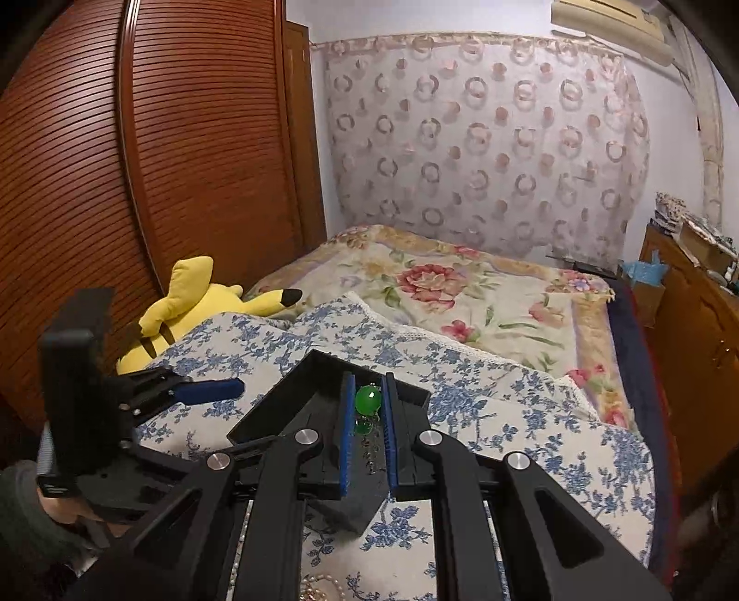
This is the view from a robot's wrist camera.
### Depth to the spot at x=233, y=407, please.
roughly 0.294 m

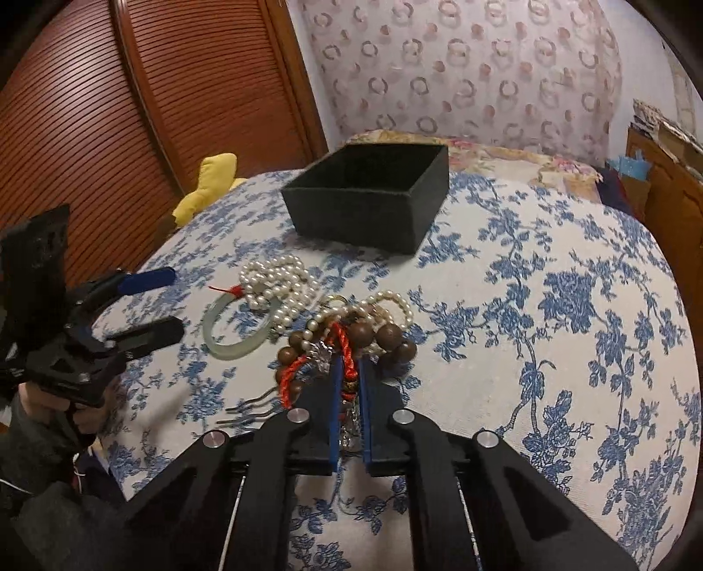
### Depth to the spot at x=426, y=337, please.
roughly 0.163 m

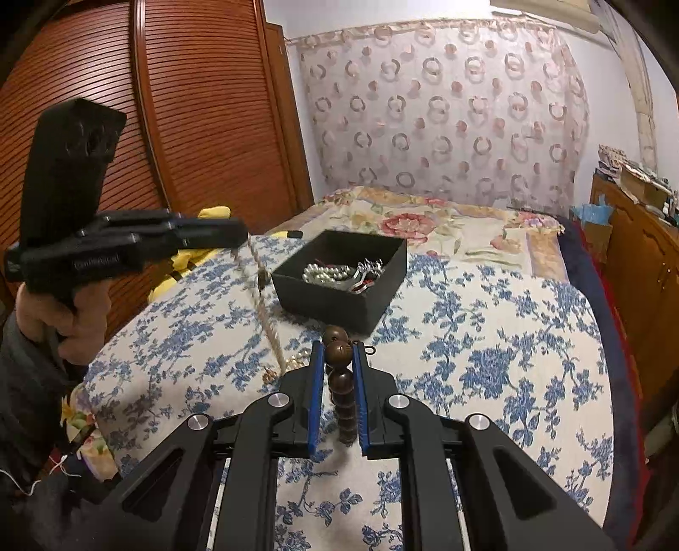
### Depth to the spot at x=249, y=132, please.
roughly 1.033 m

